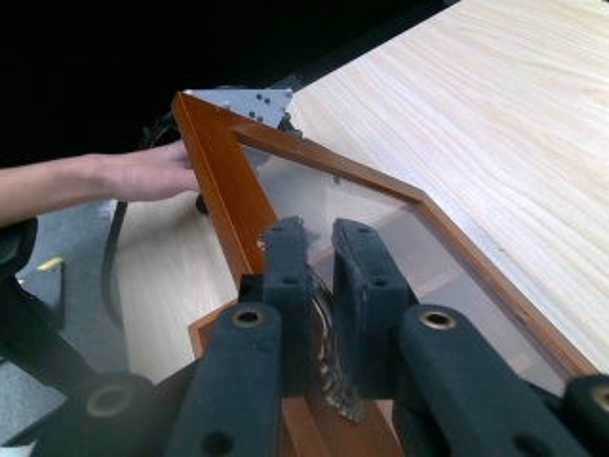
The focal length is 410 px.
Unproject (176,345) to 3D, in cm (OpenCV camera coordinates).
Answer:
(-11.5, 10.4, 36.1)

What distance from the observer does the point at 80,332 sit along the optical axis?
4.233 feet

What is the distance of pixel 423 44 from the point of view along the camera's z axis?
1.672 feet

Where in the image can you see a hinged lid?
[326, 202]

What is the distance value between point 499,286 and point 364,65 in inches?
13.74

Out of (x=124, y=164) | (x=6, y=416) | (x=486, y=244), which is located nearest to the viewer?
(x=486, y=244)

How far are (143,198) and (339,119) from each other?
9.37 inches

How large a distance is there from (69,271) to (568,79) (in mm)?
1588

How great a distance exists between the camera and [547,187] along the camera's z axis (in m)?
0.35

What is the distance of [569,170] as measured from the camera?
13.73 inches

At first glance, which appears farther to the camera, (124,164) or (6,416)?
(6,416)

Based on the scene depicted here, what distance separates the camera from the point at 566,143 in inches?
14.37

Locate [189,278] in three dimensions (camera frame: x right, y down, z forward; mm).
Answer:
(-114, 50, 403)

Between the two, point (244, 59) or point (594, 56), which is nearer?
point (594, 56)

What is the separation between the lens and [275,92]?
1.086 ft

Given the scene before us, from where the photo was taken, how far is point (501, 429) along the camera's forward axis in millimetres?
51

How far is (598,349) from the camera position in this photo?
267 millimetres

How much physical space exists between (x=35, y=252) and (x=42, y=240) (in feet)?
0.19
